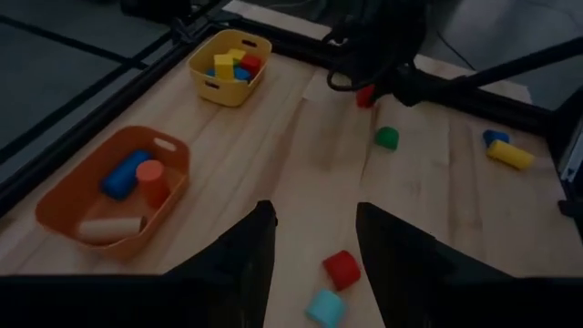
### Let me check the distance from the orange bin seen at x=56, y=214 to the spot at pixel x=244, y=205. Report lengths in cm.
20.3 cm

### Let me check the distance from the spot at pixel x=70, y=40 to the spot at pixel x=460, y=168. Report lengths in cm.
246.5 cm

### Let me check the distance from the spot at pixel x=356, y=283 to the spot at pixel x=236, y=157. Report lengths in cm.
24.0 cm

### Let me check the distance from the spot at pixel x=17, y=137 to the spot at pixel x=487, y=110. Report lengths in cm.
192.1 cm

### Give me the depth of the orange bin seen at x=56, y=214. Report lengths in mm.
305 mm

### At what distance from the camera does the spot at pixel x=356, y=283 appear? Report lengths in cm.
34.6 cm

